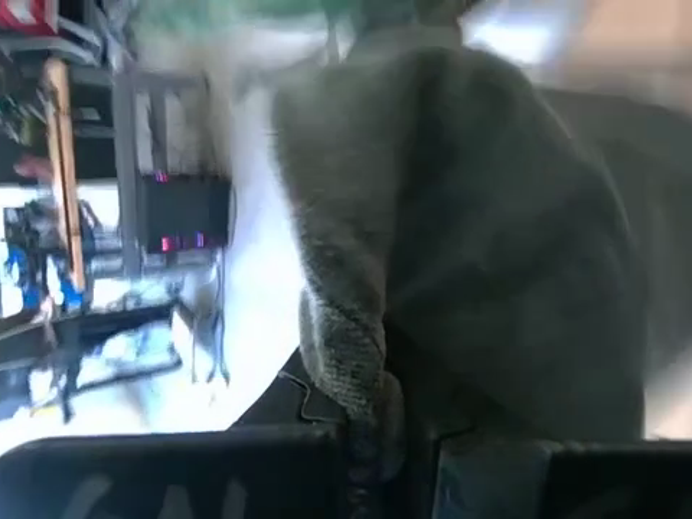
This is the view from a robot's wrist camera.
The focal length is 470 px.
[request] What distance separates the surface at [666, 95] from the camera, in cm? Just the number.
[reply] 27.9
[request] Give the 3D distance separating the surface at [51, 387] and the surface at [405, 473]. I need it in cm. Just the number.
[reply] 341.7
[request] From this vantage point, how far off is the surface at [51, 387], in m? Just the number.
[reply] 2.833
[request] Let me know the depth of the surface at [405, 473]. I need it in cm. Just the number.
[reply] 7.3
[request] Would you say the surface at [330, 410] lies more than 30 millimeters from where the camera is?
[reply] yes
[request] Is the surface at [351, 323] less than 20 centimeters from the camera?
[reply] yes
